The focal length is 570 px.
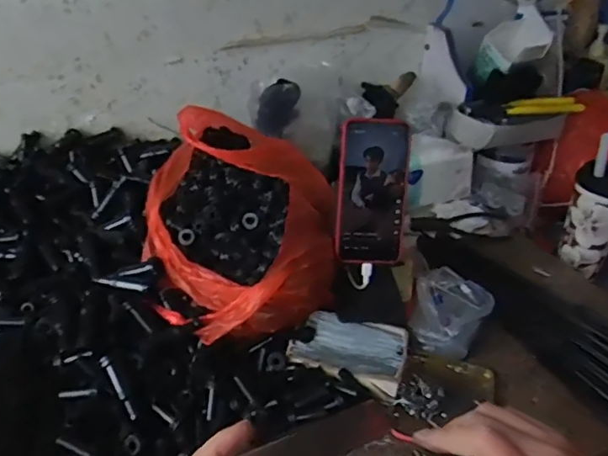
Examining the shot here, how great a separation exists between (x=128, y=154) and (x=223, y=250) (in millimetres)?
286

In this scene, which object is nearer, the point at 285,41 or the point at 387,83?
the point at 285,41

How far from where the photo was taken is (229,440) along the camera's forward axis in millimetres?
271

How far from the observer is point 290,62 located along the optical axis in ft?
2.996

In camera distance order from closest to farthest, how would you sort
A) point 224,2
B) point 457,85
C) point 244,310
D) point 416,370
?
point 244,310
point 416,370
point 224,2
point 457,85

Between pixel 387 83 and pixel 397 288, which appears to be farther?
pixel 387 83

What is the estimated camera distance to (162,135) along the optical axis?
893mm

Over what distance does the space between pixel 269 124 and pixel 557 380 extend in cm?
50.7

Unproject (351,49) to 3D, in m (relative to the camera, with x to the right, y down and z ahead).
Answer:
(0.081, -0.307, 0.975)

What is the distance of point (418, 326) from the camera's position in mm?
672

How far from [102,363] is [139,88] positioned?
45.3 centimetres

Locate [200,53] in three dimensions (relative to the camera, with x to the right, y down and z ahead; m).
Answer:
(-0.157, -0.265, 0.867)

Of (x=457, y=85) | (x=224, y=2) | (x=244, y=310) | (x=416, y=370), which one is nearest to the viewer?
(x=244, y=310)

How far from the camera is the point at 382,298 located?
2.234 feet

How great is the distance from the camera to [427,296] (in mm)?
713

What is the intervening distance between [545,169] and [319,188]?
1.659ft

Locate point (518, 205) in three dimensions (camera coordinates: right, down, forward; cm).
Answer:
(34.7, -3.6, 91.4)

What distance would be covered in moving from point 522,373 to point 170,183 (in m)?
0.464

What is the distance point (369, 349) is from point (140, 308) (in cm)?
25.5

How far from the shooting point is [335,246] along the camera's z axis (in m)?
0.658

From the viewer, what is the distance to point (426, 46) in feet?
3.331

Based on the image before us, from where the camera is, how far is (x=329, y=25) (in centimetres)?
94.0

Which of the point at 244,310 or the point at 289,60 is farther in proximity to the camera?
the point at 289,60
